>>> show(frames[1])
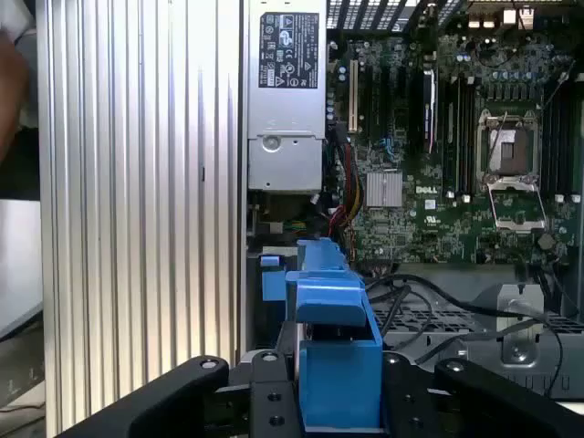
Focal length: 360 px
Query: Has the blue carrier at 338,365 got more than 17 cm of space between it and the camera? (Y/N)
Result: N
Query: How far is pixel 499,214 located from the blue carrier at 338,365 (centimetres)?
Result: 43
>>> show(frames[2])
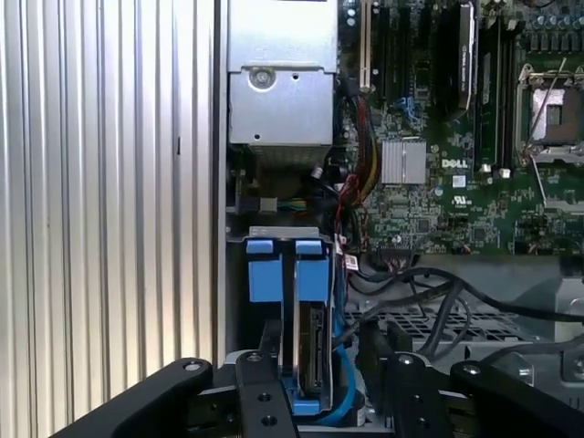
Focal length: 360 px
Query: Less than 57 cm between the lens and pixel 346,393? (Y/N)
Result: Y
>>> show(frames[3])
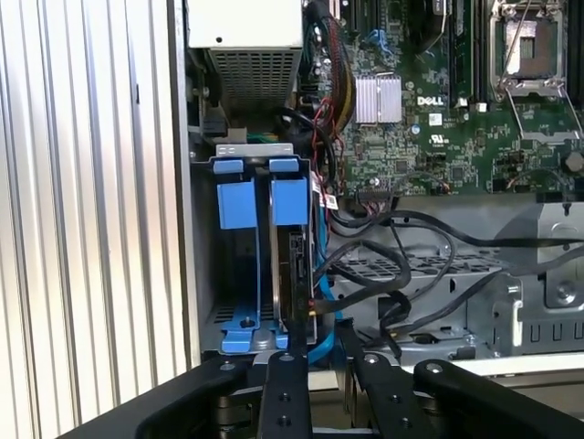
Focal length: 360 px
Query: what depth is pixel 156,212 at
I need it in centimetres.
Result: 35
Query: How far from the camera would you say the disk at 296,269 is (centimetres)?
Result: 22
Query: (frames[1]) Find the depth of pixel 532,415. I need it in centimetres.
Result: 9
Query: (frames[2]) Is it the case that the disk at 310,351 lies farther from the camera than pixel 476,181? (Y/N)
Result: N
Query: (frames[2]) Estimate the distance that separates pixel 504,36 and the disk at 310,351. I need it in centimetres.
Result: 35
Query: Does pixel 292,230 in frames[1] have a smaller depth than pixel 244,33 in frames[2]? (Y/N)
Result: N
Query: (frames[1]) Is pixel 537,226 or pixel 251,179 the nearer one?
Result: pixel 251,179
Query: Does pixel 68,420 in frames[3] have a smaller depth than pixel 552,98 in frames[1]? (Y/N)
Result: Y
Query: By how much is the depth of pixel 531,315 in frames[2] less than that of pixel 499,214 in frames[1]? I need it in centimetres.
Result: 14
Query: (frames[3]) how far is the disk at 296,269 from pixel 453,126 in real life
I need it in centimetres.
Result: 24
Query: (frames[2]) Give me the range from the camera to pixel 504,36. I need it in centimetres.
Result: 35
